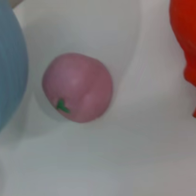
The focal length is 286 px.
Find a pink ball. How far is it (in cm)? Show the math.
Pixel: (77, 87)
Endpoints: (45, 70), (110, 103)
Span in pixels = √((110 − 45)² + (103 − 70)²) = 73 px
Actual span ≈ 6.4 cm
Depth = focal length × actual span / span in pixels = 286 × 6.4 / 73 = 25.1 cm
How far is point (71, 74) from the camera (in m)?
0.236
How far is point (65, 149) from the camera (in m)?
0.289
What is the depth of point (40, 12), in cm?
36.4
